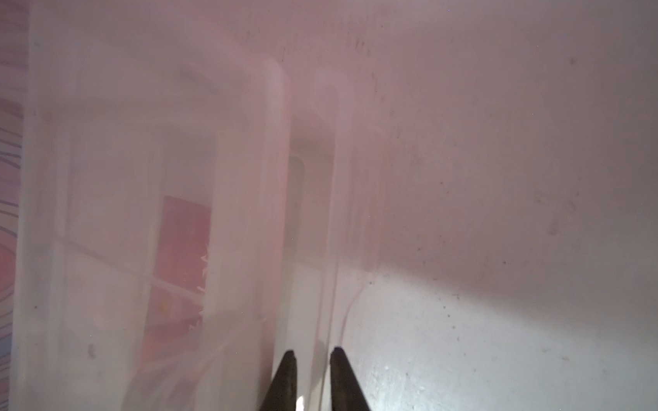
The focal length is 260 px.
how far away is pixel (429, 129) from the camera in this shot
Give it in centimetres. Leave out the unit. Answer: 12.9
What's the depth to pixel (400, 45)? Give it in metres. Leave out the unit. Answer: 0.136
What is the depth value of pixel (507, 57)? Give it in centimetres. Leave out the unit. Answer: 11.9
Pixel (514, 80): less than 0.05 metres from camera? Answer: no
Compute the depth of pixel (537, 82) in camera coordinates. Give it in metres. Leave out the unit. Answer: 0.114
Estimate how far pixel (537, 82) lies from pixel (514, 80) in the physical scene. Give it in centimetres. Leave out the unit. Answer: 0.8
